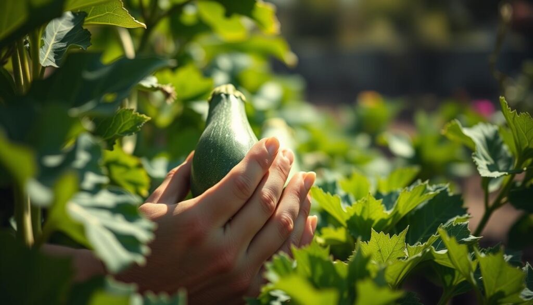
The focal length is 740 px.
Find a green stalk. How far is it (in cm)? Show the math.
Location: (498, 198)
Endpoints: (474, 235), (522, 159)
Apparent span = √((522 - 474)² + (235 - 159)²) = 90 px
Real span ≈ 10.7 cm
Distance from the camera = focal length · real span / apparent span = 740 · 10.7 / 90 = 88.0 cm
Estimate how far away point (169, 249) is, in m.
0.698
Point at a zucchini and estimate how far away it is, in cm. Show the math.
Location: (221, 138)
Endpoints: (199, 194), (237, 89)
Apparent span = √((237 - 199)² + (194 - 89)²) = 112 px
Real span ≈ 12.1 cm
Distance from the camera = focal length · real span / apparent span = 740 · 12.1 / 112 = 79.9 cm
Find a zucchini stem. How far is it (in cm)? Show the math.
Location: (23, 217)
Endpoints: (19, 186), (26, 246)
Apparent span = √((26 - 19)² + (246 - 186)²) = 60 px
Real span ≈ 5.0 cm
Distance from the camera = focal length · real span / apparent span = 740 · 5.0 / 60 = 61.7 cm
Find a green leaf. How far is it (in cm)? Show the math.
Location: (93, 82)
Endpoints: (29, 95), (167, 64)
Apparent span = √((167 - 29)² + (95 - 64)²) = 141 px
Real span ≈ 11.8 cm
Distance from the camera = focal length · real span / apparent span = 740 · 11.8 / 141 = 61.9 cm
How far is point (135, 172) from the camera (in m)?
0.890
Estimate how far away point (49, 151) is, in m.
0.558
